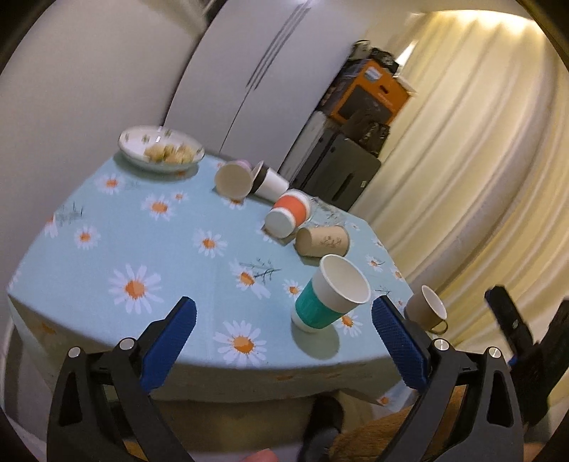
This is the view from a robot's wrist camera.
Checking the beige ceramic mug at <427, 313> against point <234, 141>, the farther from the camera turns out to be point <234, 141>.
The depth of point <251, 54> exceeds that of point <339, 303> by 881 millimetres.
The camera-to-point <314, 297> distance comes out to 245 millimetres.
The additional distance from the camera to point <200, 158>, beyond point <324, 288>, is 190 millimetres.
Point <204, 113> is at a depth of 1328 millimetres.
